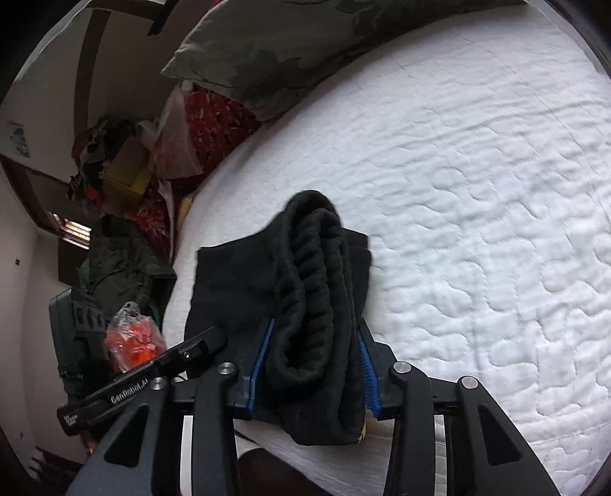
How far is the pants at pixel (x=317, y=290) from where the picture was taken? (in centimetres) approximately 11 centimetres
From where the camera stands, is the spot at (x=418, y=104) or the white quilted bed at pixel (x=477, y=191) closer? the white quilted bed at pixel (x=477, y=191)
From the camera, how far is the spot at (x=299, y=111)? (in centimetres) approximately 32 centimetres
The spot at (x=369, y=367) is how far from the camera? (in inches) approximately 3 inches
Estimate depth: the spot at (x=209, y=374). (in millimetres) approximately 72 millimetres
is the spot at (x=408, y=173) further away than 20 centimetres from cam no
